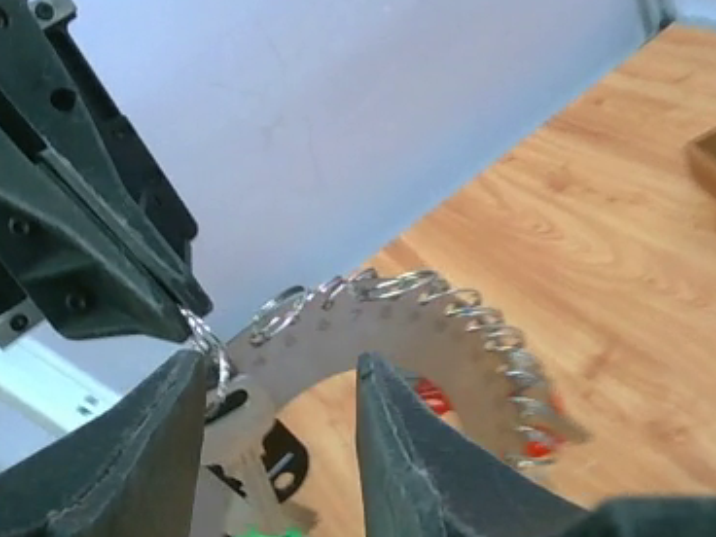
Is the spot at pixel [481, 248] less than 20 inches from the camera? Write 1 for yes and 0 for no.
0

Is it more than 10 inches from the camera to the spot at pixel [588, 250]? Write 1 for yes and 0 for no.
1

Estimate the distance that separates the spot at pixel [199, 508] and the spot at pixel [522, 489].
around 5 inches

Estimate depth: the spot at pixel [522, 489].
around 3 inches

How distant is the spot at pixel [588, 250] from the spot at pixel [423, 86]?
around 12 inches

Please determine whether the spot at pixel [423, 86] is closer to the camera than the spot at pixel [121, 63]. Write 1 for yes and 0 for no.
0

